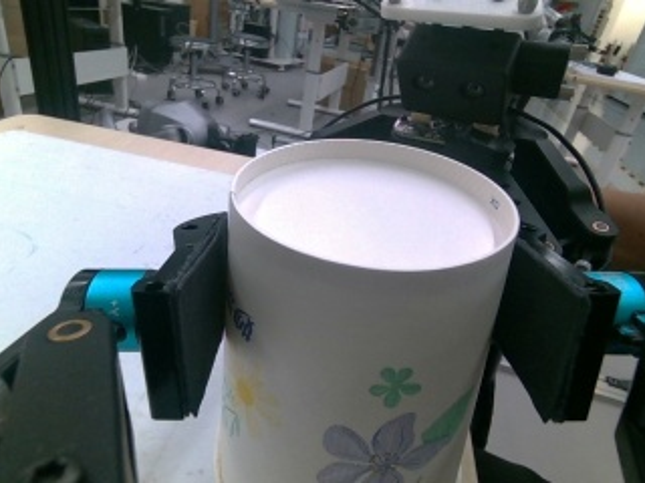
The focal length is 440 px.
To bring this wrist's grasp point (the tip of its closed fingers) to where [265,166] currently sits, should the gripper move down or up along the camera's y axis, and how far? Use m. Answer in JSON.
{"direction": "up", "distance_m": 0.025}

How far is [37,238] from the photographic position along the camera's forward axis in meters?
0.332

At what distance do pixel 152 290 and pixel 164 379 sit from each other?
0.017 meters

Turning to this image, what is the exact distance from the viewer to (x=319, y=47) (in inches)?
98.29

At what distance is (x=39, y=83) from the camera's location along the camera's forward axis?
1.180 metres

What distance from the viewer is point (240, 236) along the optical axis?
83mm

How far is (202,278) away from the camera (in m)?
0.083

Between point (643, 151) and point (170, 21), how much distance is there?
4303 millimetres

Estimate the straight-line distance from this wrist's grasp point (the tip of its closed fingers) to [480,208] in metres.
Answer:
0.035

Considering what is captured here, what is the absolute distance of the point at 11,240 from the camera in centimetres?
32.5

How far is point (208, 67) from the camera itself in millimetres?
3979

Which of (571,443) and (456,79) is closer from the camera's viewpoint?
(456,79)

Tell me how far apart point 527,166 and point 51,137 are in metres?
0.537

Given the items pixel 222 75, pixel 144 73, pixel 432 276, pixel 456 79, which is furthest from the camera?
pixel 222 75

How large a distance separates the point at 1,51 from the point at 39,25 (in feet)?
3.065

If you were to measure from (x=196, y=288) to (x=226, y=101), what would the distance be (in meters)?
3.419

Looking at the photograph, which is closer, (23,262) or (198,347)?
(198,347)

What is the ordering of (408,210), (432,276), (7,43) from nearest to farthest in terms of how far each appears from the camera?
1. (432,276)
2. (408,210)
3. (7,43)

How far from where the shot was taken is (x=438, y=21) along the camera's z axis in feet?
0.483

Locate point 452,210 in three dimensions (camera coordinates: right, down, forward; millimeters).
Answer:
(28, -7, 95)

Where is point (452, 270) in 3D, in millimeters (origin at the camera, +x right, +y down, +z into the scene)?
(22, 5, 74)

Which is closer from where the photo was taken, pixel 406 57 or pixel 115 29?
pixel 406 57

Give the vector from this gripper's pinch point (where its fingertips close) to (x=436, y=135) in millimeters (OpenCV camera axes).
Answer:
(38, -50, 64)

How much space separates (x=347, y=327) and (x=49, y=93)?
4.653ft

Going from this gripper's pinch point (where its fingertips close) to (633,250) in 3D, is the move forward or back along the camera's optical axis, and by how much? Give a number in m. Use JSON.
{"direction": "forward", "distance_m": 0.139}

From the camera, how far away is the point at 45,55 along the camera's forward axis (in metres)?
1.143

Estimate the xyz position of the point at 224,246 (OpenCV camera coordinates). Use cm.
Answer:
(-2.1, 0.1, 9.6)
